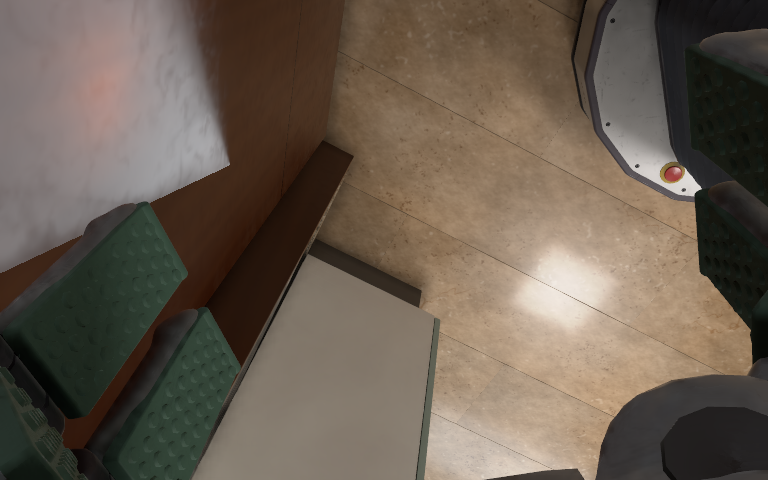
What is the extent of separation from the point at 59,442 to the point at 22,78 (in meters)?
0.37

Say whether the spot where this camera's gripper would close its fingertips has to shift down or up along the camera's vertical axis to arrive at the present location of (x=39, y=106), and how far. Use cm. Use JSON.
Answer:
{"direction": "up", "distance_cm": 9.0}

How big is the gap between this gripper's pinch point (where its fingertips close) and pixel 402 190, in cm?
144.8

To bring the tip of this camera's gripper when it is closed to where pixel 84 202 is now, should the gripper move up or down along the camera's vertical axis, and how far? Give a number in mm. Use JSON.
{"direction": "up", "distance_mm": 30}

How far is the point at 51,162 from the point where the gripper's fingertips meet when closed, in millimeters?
391

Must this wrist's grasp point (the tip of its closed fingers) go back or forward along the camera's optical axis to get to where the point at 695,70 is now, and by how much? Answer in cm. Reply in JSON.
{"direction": "back", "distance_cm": 2.7}

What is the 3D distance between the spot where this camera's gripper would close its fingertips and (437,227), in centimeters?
148.7

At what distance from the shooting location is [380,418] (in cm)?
125.2

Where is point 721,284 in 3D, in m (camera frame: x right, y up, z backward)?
(0.068, -0.009, -0.116)

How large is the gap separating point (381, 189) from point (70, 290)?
1.48 m

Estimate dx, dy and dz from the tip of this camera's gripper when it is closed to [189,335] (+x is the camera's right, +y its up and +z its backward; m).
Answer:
(-0.053, -0.023, -0.004)

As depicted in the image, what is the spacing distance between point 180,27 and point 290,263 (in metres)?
0.55

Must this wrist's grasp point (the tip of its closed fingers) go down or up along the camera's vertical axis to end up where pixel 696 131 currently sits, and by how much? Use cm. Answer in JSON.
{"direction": "up", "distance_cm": 1.9}

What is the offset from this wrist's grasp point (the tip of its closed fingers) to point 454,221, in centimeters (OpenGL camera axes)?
(18.5, 5.0, -146.3)

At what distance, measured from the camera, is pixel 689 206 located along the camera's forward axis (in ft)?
4.84

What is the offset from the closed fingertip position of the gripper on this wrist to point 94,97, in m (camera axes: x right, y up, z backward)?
(-0.237, 0.111, -0.328)

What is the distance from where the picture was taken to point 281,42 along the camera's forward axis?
923 mm

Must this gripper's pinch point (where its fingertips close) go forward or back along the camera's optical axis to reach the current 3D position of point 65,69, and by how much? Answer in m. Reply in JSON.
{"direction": "forward", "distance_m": 0.285}

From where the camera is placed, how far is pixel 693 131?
0.11m

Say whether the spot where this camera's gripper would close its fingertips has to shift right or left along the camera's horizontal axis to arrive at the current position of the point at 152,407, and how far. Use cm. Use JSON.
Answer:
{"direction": "left", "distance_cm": 5.5}
